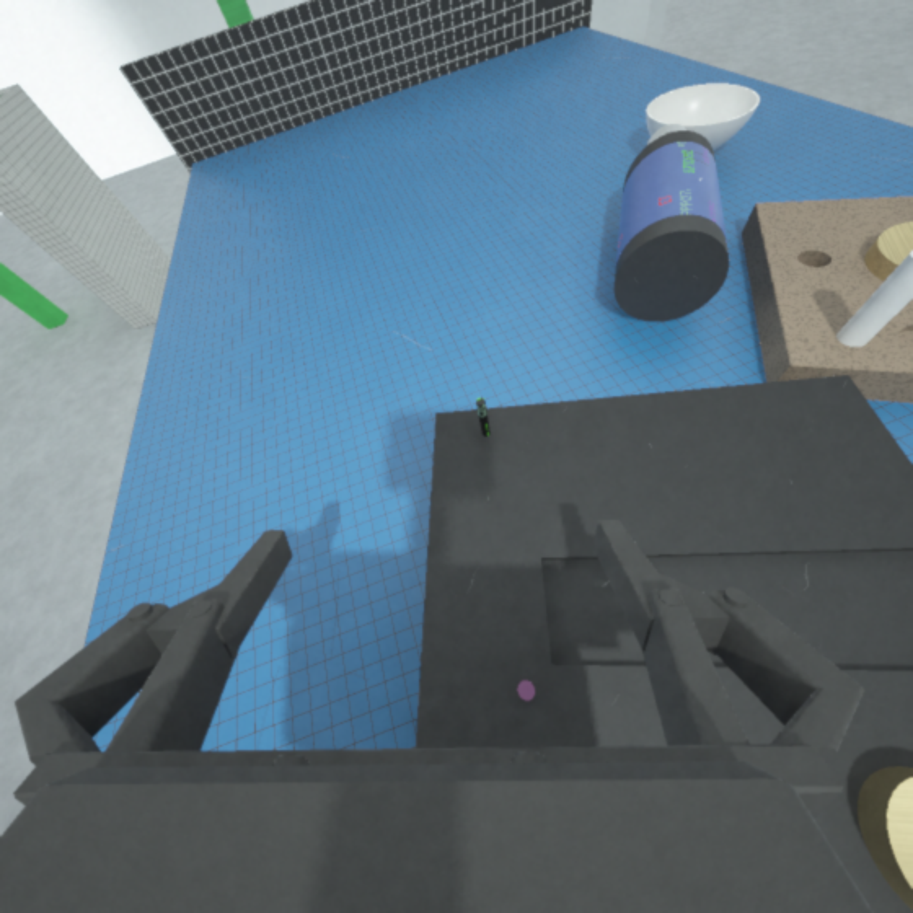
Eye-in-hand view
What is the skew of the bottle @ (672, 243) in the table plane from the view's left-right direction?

75°

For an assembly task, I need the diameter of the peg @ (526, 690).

0.6 cm

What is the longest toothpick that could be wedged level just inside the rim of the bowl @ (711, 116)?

7.9 cm

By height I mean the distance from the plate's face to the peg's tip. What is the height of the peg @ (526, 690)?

0.7 cm

